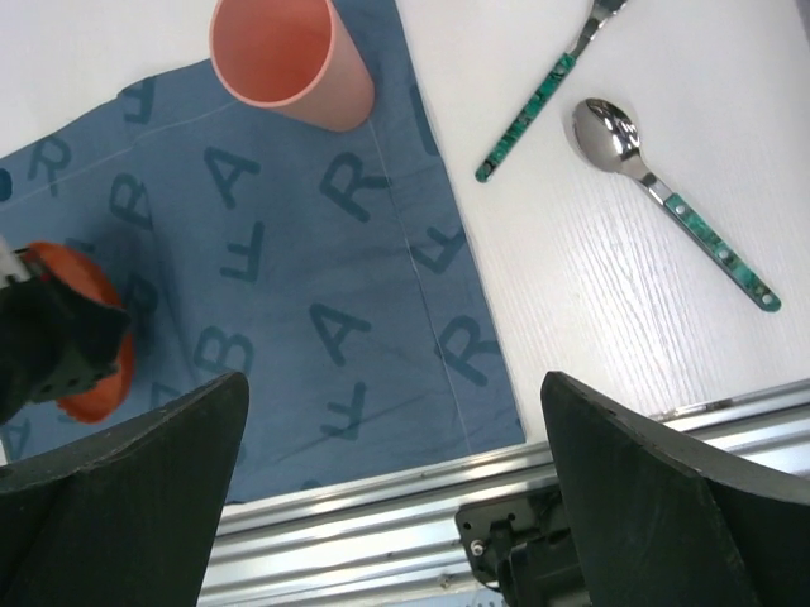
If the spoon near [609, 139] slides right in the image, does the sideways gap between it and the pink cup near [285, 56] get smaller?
no

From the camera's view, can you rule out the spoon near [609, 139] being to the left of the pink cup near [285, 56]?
yes

